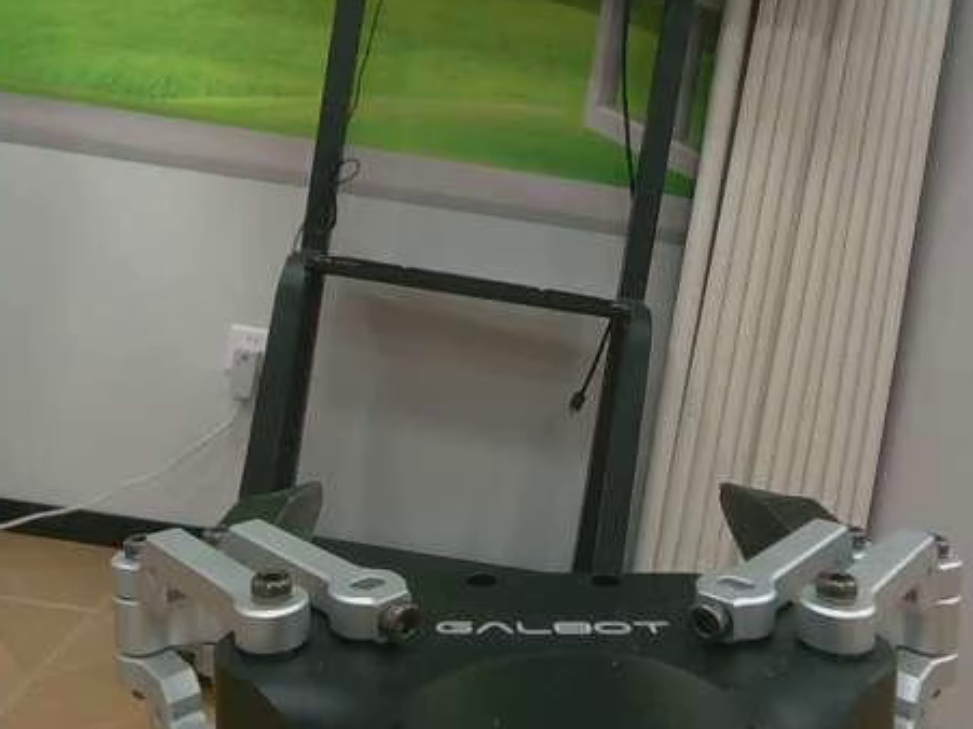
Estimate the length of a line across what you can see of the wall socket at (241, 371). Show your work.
Real size: about 12.8 cm
Edge pixels: (237, 399), (249, 327)
Apparent size = sqrt((249 - 237)^2 + (399 - 327)^2) = 73 px
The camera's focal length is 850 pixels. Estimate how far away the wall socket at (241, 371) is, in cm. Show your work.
Distance from the camera = focal length * real size / apparent size = 850 * 12.8 / 73 = 149.0 cm
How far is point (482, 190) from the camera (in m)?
1.475
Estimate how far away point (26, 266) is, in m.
1.470
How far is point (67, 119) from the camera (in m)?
1.447
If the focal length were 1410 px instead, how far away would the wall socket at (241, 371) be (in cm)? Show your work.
Distance from the camera = focal length * real size / apparent size = 1410 * 12.8 / 73 = 247.2 cm
